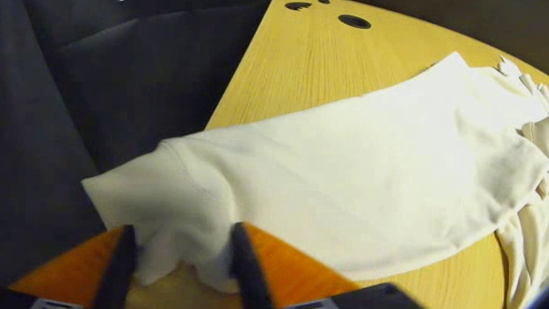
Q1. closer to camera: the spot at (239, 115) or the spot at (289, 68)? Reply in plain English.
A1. Comparing how far the spot at (239, 115) and the spot at (289, 68) are from the camera, the nearer is the spot at (239, 115).

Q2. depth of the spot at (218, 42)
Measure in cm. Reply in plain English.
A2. Measured from the camera, the spot at (218, 42) is 47.4 cm away.

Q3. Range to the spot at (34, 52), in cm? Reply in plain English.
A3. In camera coordinates, the spot at (34, 52) has a depth of 29.1 cm.

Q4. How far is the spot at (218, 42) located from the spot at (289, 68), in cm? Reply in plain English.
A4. Measured point to point, the spot at (218, 42) and the spot at (289, 68) are 25.8 cm apart.

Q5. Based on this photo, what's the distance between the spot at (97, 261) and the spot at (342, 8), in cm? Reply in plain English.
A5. The 3D distance between the spot at (97, 261) and the spot at (342, 8) comes to 51.3 cm.

